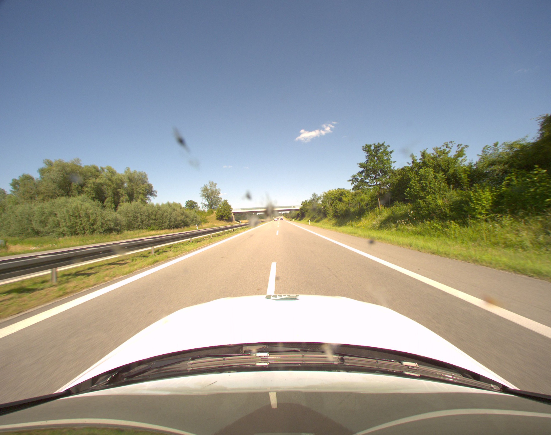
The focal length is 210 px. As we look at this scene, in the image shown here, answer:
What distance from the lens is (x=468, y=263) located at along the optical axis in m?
6.33

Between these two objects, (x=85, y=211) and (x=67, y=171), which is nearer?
(x=85, y=211)

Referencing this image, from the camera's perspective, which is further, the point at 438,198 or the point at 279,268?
the point at 438,198

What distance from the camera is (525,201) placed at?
9.90 metres

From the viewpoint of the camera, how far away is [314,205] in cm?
6113

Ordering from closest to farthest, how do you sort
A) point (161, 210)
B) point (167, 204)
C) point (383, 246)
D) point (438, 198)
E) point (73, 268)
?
point (73, 268) < point (383, 246) < point (438, 198) < point (161, 210) < point (167, 204)

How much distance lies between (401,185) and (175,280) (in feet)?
84.5

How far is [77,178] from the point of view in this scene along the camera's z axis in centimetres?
6721

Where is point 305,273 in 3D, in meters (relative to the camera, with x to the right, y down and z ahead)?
(0.71, 1.53, 5.61)

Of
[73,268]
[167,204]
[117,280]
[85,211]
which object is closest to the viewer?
[117,280]

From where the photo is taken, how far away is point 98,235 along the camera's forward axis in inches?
1489

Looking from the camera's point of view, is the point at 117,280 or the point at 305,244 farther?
the point at 305,244

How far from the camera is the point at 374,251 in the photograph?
8.84m

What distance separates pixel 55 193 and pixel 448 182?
9345 centimetres

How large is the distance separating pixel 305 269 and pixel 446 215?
1298 cm

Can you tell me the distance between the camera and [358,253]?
329 inches

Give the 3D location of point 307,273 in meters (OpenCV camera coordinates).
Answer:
(0.76, 1.53, 5.58)

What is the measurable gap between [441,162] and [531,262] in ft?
44.2

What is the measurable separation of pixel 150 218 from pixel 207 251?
53.0 m

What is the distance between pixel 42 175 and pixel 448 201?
99494 millimetres

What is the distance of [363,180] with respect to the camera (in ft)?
85.8

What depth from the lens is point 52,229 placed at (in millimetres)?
36649

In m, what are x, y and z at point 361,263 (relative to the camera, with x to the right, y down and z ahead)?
(2.67, 1.50, 6.72)
